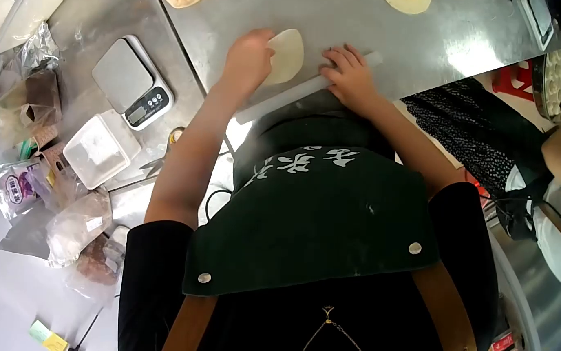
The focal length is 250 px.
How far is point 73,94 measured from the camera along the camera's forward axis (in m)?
0.492

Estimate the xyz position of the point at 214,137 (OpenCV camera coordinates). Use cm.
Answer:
(-9.7, -5.5, 35.6)

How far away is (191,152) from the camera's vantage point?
345 millimetres

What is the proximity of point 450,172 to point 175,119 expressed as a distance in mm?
563

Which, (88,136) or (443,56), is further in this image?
(88,136)

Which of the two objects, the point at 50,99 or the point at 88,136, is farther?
the point at 88,136

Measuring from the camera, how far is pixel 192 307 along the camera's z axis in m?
0.191

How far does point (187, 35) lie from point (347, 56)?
1.052ft

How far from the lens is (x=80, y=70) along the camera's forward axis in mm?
458

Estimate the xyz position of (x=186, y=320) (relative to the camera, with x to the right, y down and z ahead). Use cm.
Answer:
(-7.7, 13.1, 18.4)

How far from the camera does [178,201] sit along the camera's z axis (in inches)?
14.24

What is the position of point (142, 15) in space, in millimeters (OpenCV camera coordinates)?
(-281, -340, 392)

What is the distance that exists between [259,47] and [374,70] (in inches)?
9.23

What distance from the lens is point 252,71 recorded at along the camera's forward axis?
339 mm

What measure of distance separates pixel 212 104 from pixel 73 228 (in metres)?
0.630

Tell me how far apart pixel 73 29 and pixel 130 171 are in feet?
1.425

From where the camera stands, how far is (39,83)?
0.374 m

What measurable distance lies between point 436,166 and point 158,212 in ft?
1.465

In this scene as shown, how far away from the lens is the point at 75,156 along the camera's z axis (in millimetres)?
530

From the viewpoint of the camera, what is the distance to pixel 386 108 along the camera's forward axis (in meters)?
0.401
